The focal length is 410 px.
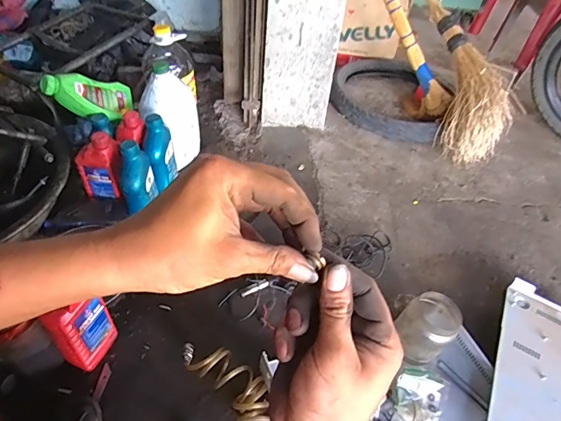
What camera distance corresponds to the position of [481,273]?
3.482ft

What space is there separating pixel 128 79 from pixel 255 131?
0.473 meters

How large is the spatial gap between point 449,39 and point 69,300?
1442 millimetres

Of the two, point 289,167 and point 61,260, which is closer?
point 61,260

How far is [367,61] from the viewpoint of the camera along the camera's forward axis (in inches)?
67.72

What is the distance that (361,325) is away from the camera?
30.8 centimetres

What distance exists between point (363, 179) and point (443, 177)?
26.3 centimetres

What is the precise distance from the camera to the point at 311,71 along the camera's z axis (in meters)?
1.271

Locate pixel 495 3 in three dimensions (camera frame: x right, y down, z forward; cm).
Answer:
(102.6, -99.1, 203.9)

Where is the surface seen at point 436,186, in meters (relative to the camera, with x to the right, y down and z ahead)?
(0.473, -0.072, 1.283)

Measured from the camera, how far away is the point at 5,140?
107.1 centimetres

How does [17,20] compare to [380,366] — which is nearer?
[380,366]

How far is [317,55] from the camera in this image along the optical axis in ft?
4.058

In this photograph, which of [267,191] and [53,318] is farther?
[53,318]

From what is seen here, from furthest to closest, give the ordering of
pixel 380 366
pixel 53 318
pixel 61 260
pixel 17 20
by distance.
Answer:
1. pixel 17 20
2. pixel 53 318
3. pixel 380 366
4. pixel 61 260

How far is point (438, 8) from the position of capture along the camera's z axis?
1391 mm

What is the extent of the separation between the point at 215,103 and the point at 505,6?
1509mm

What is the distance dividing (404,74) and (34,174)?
1437 millimetres

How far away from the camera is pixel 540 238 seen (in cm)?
117.7

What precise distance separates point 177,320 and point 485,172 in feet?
3.474

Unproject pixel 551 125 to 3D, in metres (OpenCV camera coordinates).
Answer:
(0.975, -0.308, 1.548)

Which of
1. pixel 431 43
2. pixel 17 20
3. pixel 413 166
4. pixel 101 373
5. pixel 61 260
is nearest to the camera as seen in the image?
pixel 61 260

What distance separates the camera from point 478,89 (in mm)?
1268
